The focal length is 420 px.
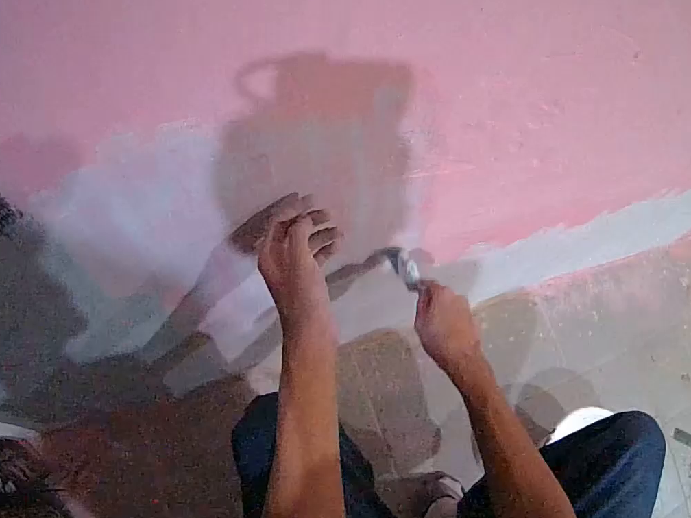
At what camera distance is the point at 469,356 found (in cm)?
44.6

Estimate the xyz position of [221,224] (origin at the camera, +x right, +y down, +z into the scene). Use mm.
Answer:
(-144, -42, 476)

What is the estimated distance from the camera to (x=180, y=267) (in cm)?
52.3

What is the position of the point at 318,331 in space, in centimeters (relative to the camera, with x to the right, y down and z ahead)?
(-2.5, 6.6, 38.1)

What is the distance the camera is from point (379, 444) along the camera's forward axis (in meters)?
1.01

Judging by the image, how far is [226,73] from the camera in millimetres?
299

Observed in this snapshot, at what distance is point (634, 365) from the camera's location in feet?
3.83

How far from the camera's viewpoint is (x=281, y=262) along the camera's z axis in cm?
39.6

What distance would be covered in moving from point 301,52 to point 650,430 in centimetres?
69.0

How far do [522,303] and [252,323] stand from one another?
85.8cm

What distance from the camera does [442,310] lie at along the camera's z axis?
0.49m

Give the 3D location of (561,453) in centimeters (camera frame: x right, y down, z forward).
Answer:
(32.5, 29.1, 52.5)

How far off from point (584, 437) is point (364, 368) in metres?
0.66

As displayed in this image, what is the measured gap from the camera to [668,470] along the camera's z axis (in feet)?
3.27

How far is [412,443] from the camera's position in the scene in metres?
1.00
